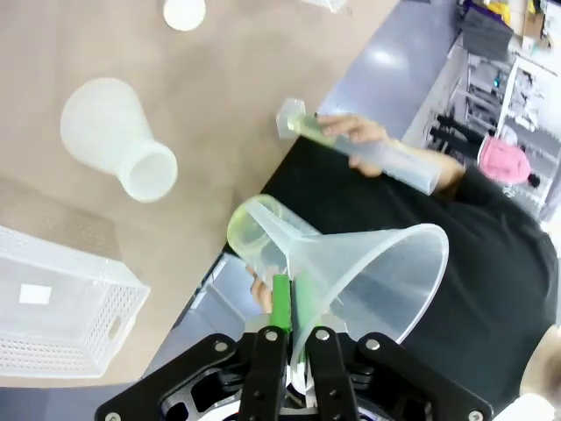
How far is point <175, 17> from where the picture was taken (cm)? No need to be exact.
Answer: 31 cm
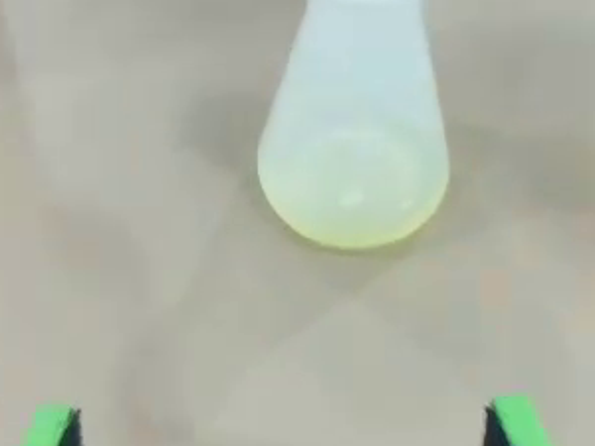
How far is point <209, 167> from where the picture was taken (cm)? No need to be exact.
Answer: 41 cm
